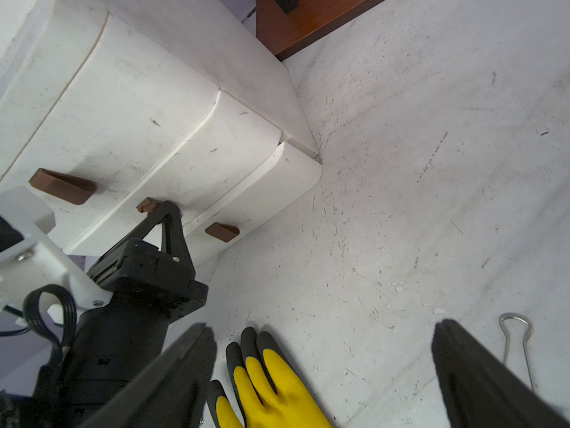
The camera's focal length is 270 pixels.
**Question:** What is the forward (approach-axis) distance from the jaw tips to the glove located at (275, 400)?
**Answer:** 8.5 centimetres

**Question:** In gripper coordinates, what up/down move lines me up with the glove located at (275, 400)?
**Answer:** down: 21.0 centimetres

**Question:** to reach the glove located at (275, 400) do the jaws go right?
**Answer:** no

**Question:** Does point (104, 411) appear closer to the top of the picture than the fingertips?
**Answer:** no

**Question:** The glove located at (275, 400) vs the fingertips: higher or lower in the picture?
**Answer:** lower

